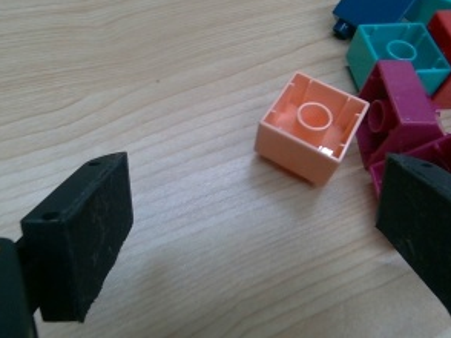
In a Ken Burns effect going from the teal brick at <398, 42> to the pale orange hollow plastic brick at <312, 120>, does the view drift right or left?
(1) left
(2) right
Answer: 1
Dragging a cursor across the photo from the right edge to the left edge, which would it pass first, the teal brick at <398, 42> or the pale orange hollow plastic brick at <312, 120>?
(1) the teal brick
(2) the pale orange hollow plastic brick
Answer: 1
